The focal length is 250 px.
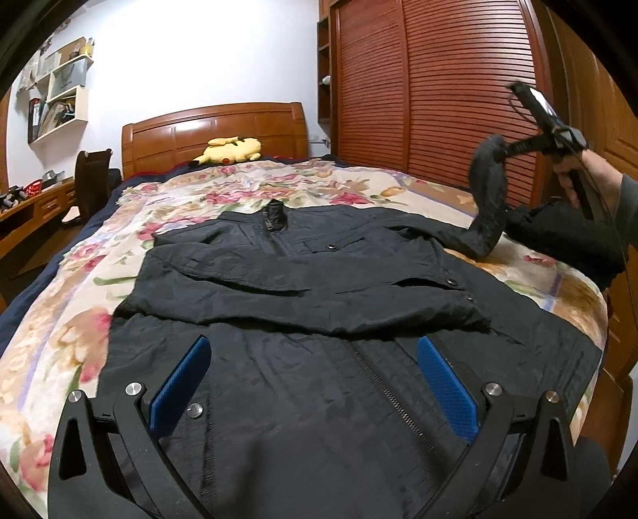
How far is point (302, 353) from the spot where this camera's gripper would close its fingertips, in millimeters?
103

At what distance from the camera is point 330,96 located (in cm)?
147.8

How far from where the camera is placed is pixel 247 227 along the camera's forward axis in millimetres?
514

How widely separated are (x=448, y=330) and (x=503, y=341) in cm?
7.6

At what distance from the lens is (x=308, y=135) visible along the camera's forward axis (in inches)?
72.49

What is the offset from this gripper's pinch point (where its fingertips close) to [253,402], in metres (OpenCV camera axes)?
(-0.047, 0.072, 0.043)

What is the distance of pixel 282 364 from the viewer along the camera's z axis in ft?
0.696

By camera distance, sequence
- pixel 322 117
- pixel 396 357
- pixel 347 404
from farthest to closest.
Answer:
pixel 322 117 > pixel 396 357 > pixel 347 404

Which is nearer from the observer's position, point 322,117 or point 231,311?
point 231,311

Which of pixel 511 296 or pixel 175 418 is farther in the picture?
pixel 511 296

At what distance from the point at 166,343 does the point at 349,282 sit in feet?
0.782

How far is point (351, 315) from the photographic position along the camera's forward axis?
0.261 m

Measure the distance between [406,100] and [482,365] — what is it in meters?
1.267

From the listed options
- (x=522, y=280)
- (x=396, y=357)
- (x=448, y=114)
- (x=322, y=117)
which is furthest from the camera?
(x=322, y=117)

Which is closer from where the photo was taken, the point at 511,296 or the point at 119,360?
the point at 119,360

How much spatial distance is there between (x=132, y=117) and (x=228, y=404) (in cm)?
199.8

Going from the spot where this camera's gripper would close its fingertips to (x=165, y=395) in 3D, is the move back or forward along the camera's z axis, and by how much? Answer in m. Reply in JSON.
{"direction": "back", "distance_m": 0.066}

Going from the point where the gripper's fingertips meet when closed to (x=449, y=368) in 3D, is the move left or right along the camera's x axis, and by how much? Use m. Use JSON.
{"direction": "right", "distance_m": 0.052}

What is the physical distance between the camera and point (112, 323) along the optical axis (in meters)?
0.243

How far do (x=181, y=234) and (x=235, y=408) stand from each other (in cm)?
38.1

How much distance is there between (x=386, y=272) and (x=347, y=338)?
130mm

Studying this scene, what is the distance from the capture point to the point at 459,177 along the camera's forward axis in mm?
856

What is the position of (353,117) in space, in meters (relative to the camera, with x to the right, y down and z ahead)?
(0.271, -0.998, 1.402)

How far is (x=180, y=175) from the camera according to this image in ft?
4.170

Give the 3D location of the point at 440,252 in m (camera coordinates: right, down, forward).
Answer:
(0.224, -0.029, 0.392)

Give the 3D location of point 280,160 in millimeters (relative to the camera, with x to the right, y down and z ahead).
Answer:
(-216, -741, 1578)

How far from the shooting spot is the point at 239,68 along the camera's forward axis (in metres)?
1.367
